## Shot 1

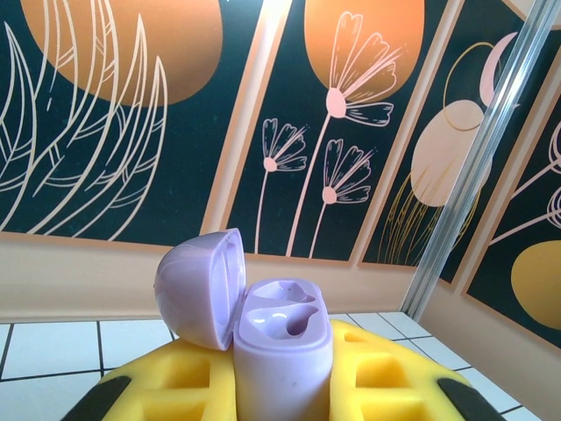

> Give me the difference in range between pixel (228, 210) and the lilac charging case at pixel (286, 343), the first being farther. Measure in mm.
515
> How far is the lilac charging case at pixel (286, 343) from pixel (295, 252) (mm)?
621
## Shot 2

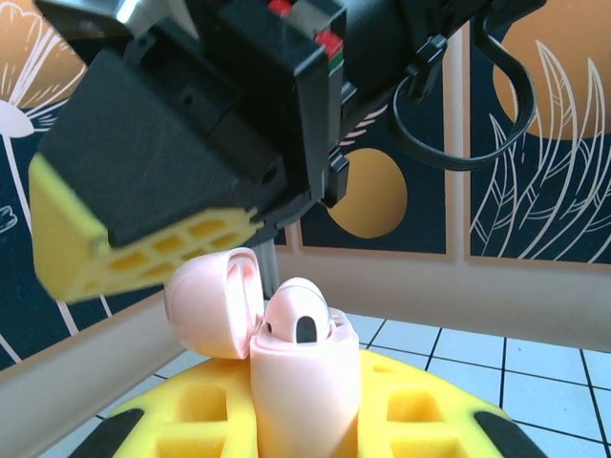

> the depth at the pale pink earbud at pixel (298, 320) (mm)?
64
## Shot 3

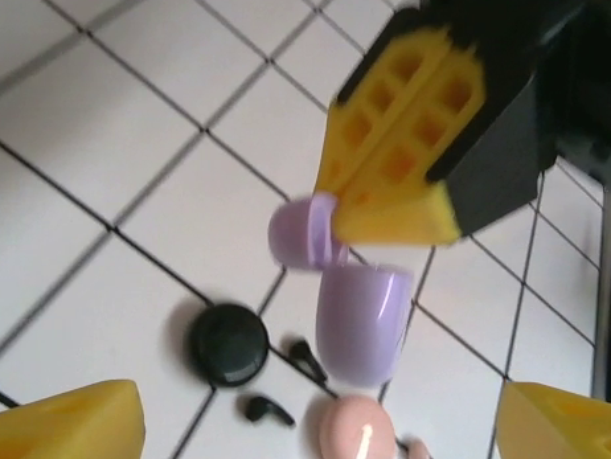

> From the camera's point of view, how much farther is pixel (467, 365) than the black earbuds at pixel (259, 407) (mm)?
105
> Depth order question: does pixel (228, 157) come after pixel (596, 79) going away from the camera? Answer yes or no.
yes
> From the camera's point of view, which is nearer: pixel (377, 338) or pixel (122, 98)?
pixel (377, 338)
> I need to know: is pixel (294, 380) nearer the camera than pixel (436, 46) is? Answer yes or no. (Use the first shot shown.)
yes
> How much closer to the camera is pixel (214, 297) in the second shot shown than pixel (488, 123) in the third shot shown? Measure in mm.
63
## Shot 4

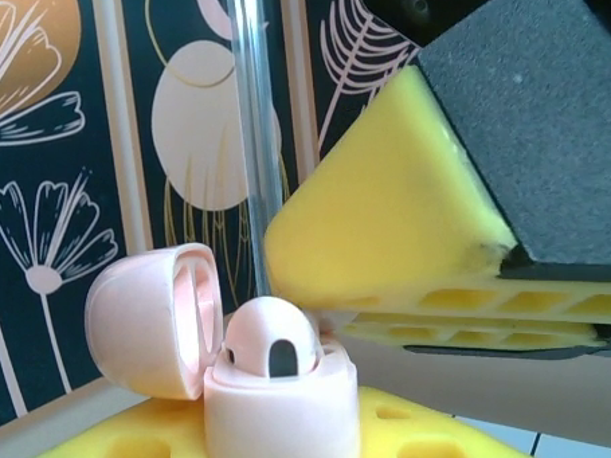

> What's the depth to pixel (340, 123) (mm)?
791
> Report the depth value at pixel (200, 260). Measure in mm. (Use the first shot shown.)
68
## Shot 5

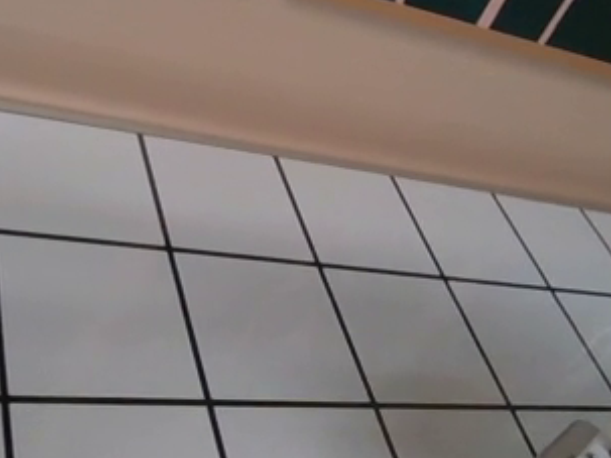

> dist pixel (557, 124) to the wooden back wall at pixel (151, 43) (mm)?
346
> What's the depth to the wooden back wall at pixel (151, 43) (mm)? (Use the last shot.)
499
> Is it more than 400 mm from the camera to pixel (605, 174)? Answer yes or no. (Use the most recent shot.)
yes
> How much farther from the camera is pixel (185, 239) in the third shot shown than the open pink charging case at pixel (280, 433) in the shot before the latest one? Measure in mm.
260
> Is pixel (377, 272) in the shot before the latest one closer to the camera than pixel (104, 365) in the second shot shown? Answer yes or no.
yes
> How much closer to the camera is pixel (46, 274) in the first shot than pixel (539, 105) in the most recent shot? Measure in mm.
176
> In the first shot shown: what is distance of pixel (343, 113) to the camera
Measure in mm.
622
